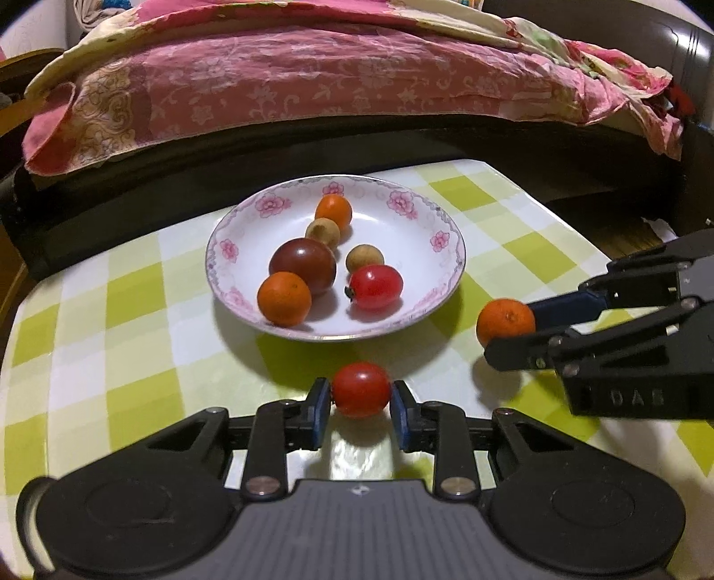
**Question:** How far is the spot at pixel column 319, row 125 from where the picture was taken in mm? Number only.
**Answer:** 300

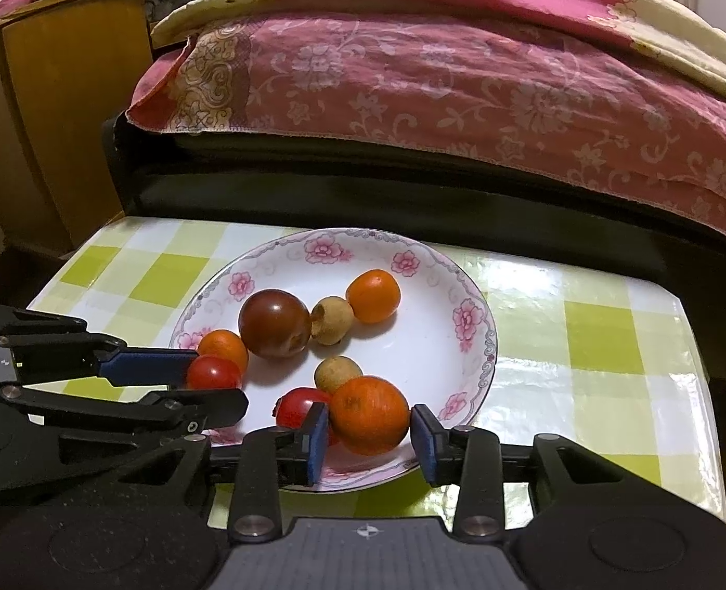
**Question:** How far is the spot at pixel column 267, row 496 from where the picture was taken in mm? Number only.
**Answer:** 64

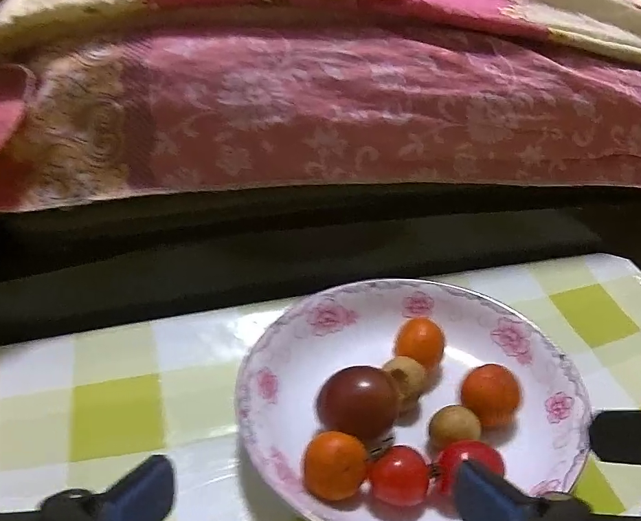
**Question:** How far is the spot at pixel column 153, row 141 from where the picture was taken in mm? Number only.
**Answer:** 304

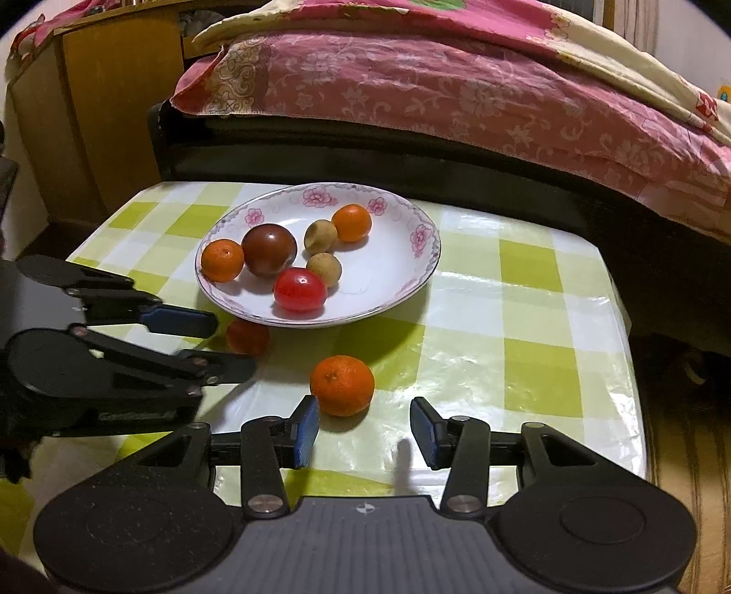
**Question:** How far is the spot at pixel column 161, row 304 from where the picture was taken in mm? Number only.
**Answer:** 177

